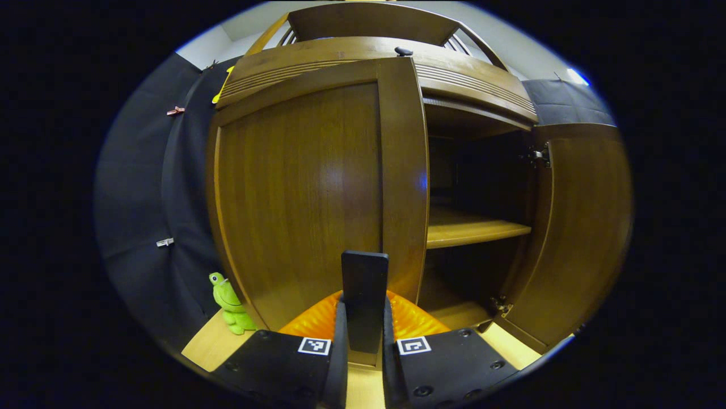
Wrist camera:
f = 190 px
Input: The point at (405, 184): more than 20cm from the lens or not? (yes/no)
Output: no
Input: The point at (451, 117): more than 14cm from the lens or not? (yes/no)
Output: yes
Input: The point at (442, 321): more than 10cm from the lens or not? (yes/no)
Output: yes
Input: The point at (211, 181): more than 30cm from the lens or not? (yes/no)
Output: no
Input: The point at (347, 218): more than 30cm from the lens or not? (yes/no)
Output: no
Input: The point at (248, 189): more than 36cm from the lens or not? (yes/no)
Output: no
